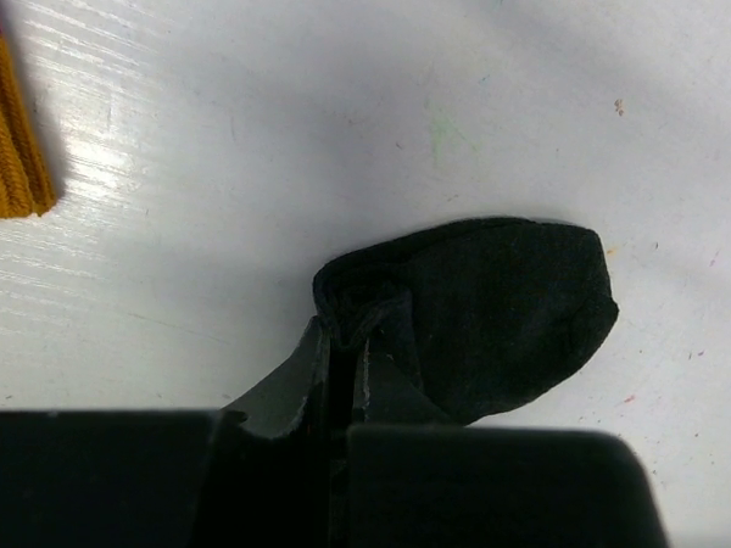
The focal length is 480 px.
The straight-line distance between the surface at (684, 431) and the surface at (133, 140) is 30.1 cm.
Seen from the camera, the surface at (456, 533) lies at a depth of 2.9 cm.
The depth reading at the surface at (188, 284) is 14.5 cm.
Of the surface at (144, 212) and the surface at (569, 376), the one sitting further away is the surface at (569, 376).
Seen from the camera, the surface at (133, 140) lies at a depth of 12.3 cm.
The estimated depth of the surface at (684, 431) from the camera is 26.1 cm.
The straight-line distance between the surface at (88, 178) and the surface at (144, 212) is 1.6 cm.
